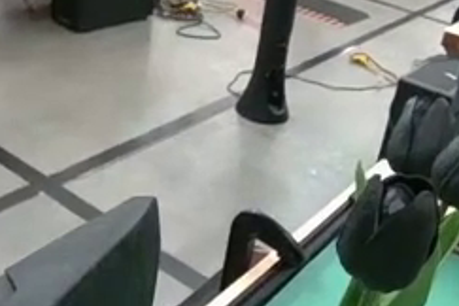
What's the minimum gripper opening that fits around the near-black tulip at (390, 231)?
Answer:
33 mm.
